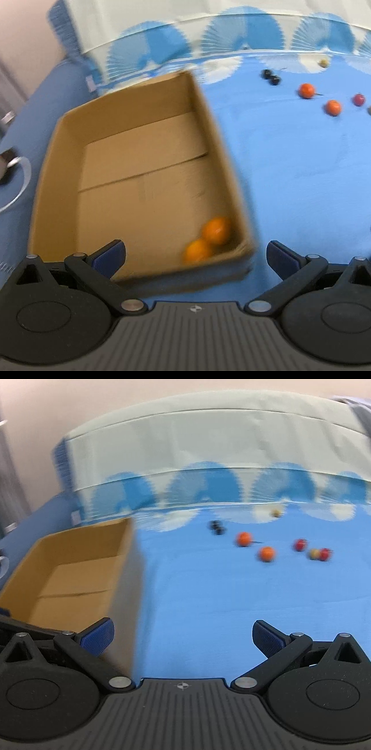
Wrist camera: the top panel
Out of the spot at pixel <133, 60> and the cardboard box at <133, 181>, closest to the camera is the cardboard box at <133, 181>.
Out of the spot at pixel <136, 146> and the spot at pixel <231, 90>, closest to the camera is the spot at pixel <136, 146>.
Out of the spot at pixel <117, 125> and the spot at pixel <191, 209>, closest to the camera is the spot at pixel <191, 209>.
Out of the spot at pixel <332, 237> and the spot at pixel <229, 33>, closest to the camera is the spot at pixel <332, 237>.
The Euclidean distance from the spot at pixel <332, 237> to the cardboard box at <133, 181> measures 351 millimeters.
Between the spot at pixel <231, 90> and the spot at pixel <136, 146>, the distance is 274 millimeters.
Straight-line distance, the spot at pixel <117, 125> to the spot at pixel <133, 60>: 289 millimeters.
